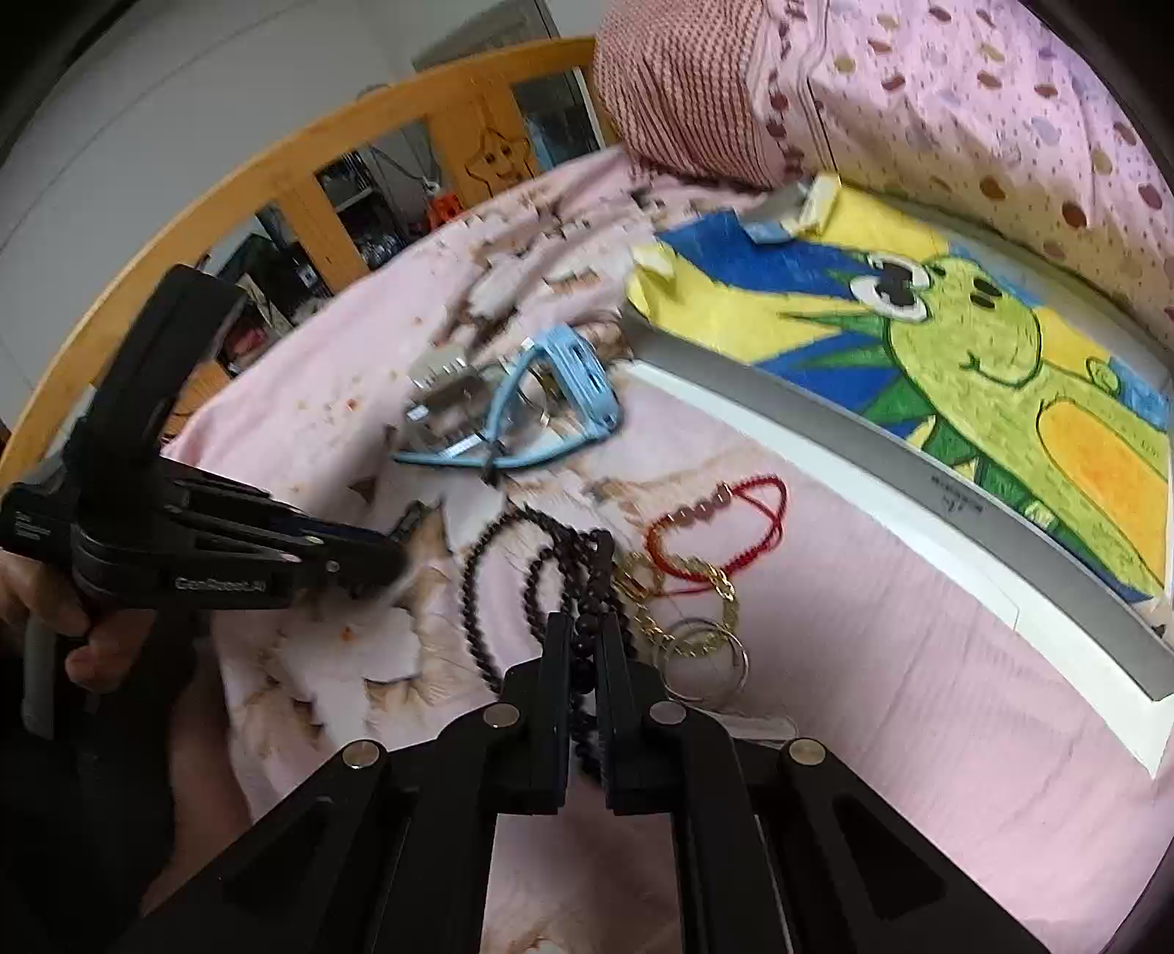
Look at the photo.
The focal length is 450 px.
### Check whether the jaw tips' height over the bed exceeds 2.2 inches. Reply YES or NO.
NO

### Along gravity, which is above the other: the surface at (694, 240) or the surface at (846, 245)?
the surface at (694, 240)

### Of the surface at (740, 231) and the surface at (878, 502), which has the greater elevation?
the surface at (740, 231)

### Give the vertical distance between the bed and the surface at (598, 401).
~0.8 inches

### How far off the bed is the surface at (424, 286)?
~0.7 inches

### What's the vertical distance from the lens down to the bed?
~5.8 inches

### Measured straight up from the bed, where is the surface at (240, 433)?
~0.6 inches

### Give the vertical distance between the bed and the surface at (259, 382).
~1.2 inches

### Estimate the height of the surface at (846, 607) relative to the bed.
~0.0 inches

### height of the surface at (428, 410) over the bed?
~1.0 inches

